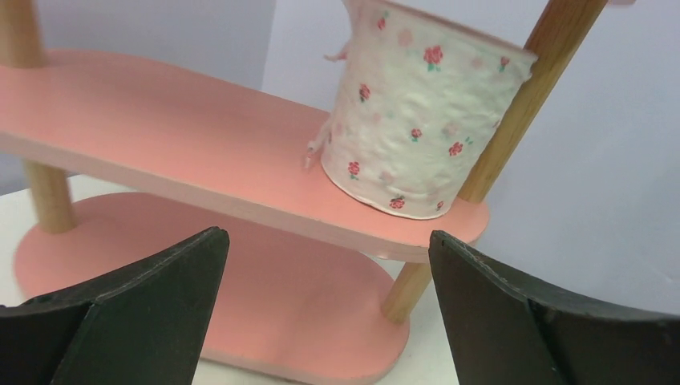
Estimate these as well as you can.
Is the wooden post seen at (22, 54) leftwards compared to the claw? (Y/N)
Y.
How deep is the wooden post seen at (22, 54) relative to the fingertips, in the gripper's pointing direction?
15.5 cm.
